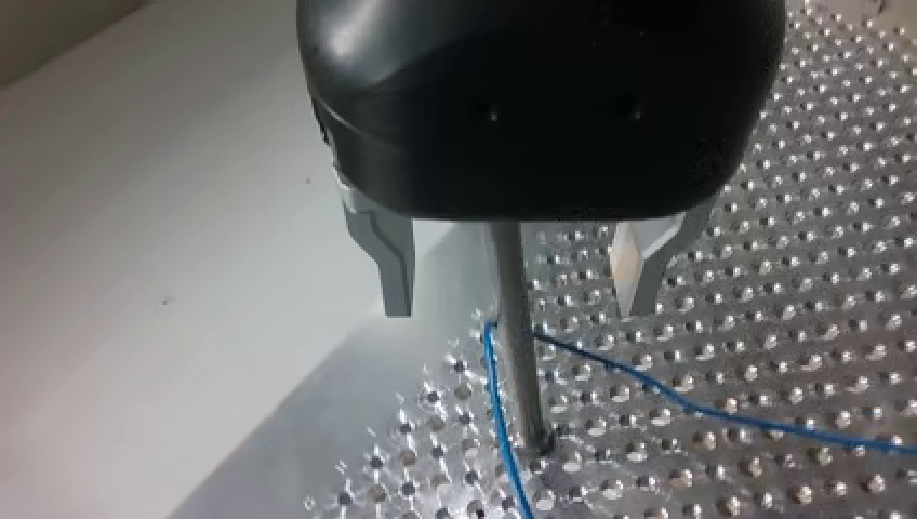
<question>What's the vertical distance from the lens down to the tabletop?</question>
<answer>Approximately 27.3cm</answer>
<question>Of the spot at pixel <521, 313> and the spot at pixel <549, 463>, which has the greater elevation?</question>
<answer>The spot at pixel <521, 313></answer>
